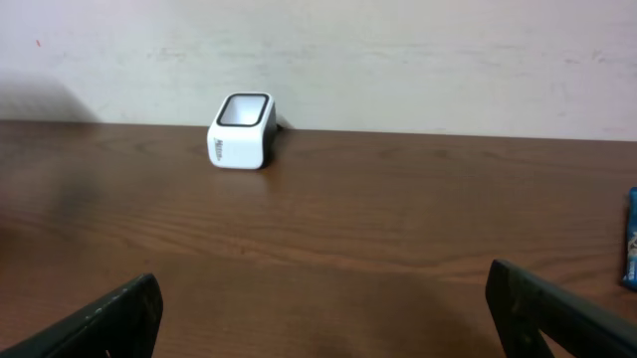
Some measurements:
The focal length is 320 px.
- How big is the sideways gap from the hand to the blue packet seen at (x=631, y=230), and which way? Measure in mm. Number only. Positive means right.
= 342
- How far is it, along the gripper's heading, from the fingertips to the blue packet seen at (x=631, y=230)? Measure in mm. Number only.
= 224
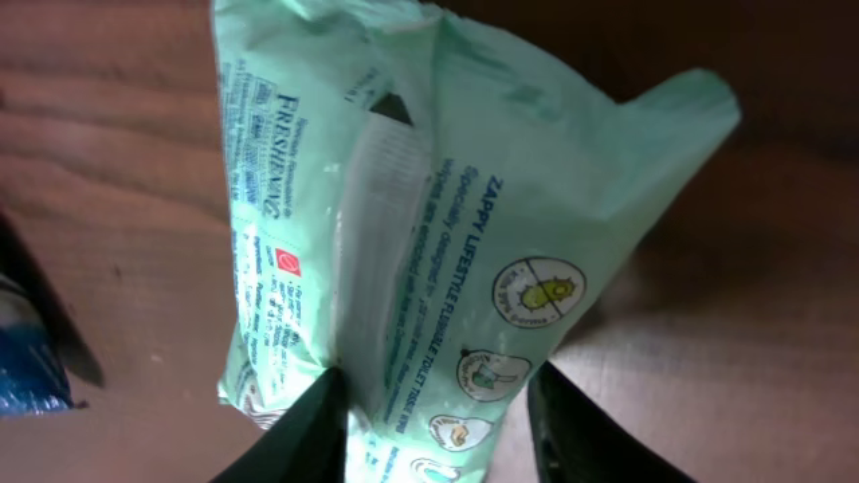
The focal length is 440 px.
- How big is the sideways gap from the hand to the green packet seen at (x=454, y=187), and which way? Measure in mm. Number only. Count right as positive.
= 5
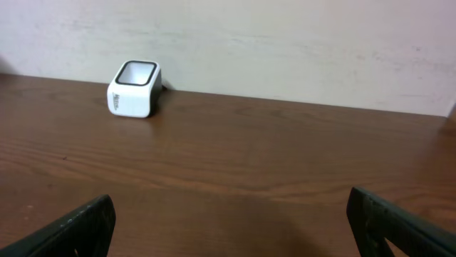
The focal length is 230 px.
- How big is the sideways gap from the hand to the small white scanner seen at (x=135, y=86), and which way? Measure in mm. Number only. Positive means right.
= -183
